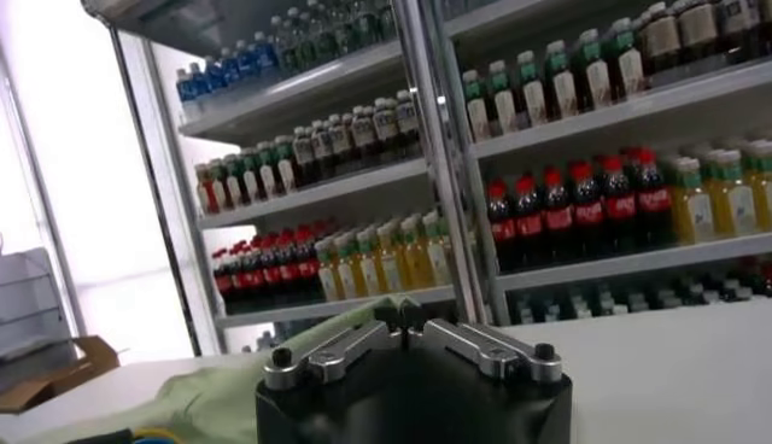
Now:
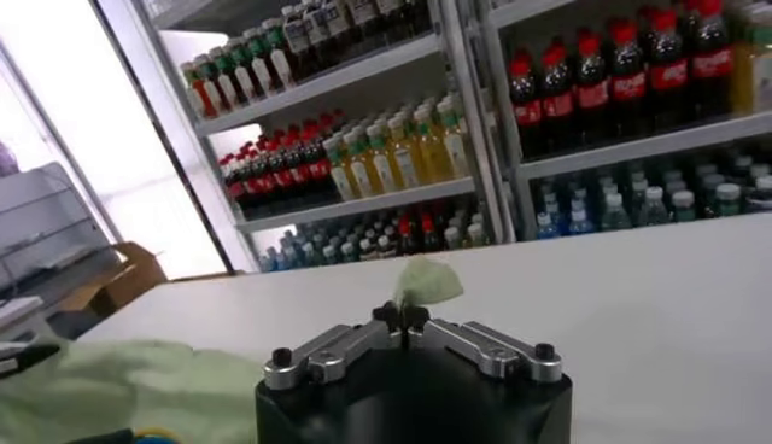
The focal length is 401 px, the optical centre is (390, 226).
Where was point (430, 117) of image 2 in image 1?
[415, 228]
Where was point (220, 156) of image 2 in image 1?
[212, 251]
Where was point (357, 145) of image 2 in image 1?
[347, 248]
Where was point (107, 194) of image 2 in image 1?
[85, 285]
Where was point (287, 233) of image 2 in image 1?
[265, 334]
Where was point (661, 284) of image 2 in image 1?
[615, 362]
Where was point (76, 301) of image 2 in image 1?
[17, 395]
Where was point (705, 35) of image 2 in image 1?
[646, 177]
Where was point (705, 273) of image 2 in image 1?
[651, 353]
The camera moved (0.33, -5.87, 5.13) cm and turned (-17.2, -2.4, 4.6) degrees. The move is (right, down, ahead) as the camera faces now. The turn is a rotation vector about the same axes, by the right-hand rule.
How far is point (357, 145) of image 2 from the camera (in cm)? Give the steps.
Same point in image 1: (347, 248)
Lens distortion: small
Corrected for the turn = (347, 248) rotated by (17.2, 2.4, -4.6) degrees = (360, 129)
Parallax in y = 129 - 145 = -16 px
Pixels from centre = 129 - 226 = -97 px
Depth = (focal length · move down - pixels from centre · move ahead) / parallax = (401 · (-5.87) - (-97) · 5.13) / (-16) = (-2353.87 - (-497.61)) / (-16) = -1856.26 / (-16) = 116.0 cm
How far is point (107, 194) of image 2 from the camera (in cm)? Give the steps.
Same point in image 1: (85, 285)
Lens distortion: small
Corrected for the turn = (85, 285) rotated by (17.2, 2.4, -4.6) degrees = (114, 187)
Parallax in x = 114 - 107 = 7 px, too small to triangulate
Depth ≈ 268.6 cm
